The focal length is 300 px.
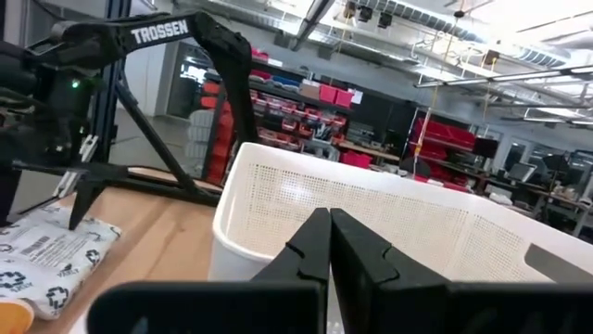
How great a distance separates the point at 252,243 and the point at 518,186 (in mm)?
4299

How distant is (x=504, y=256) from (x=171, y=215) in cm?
55.9

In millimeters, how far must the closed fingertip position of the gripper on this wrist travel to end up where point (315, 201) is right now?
295

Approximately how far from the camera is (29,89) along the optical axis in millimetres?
359

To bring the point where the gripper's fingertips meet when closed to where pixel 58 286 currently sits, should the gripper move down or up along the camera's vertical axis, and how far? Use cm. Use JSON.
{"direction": "down", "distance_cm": 10.5}

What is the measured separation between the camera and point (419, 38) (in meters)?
4.115

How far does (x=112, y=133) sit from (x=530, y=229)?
0.765 m

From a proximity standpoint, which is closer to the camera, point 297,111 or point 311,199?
point 311,199

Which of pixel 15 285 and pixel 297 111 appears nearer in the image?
pixel 15 285

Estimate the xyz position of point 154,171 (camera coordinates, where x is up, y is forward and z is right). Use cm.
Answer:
(-0.9, 78.3, -37.4)

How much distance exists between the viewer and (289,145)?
7.406ft

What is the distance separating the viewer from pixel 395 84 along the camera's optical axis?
14.904 ft

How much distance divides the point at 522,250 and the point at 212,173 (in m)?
2.286

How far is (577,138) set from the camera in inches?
186.48

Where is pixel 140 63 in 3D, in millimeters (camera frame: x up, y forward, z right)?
(1378, 3957, -2082)

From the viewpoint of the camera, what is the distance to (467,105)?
4.855 m

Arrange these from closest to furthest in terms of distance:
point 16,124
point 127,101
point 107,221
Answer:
1. point 16,124
2. point 107,221
3. point 127,101

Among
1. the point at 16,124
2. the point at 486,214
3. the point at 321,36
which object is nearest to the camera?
the point at 16,124

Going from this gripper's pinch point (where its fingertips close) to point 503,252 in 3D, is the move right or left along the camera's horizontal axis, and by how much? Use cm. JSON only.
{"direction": "right", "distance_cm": 24.9}

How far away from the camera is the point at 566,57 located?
12.442ft

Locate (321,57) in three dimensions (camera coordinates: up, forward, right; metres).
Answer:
(1.635, 4.445, 0.352)

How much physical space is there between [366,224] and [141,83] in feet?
14.317

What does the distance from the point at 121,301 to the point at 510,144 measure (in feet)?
19.271

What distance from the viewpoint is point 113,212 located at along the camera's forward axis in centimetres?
55.1

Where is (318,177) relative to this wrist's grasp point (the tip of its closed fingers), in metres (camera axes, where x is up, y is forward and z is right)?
(0.005, 0.293, 0.017)

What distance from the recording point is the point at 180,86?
424.0 centimetres

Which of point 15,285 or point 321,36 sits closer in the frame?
point 15,285
